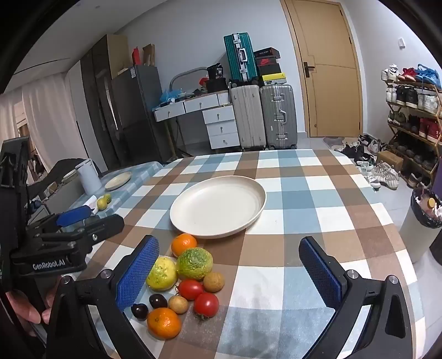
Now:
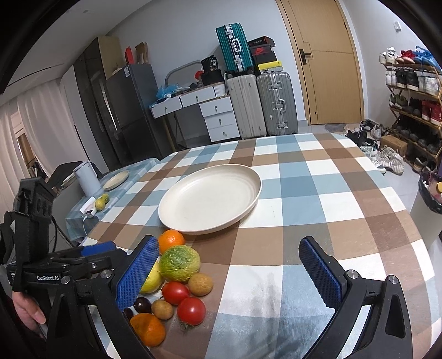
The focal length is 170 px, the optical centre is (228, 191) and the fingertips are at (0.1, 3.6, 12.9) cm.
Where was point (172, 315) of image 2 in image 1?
[187, 309]
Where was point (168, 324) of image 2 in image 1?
[182, 317]
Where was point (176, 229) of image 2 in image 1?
[190, 233]
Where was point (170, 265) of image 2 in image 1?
[189, 264]
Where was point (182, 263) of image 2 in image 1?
[199, 262]
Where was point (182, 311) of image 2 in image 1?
[198, 305]
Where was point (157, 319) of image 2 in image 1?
[174, 313]
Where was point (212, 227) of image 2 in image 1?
[222, 233]
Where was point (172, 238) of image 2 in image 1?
[187, 241]
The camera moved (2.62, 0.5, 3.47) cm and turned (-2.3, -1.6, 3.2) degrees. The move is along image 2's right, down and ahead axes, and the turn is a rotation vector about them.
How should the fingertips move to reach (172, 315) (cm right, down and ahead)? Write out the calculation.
Match in image 1: (187, 309)
Lens distortion: too large to triangulate
Depth ≈ 15.2 cm
Right of the camera ≈ -6.7 cm
Down from the camera ≈ 14.7 cm
From the fingertips = (right, down, depth) − fingertips = (-6.7, 14.7, 15.2) − (0.1, 3.6, 12.9) = (-6.8, 11.1, 2.3) cm
Is that point where the fingertips would close? no
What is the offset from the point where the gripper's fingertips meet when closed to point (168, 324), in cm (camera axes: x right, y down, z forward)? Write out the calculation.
Match in image 1: (182, 317)
Lens distortion: too large to triangulate
Depth ≈ 14.8 cm
Right of the camera ≈ -7.3 cm
Down from the camera ≈ 16.1 cm
From the fingertips = (right, down, depth) − fingertips = (-7.3, 16.1, 14.8) − (0.1, 3.6, 12.9) = (-7.4, 12.5, 1.9) cm
Is that point where the fingertips would close? no
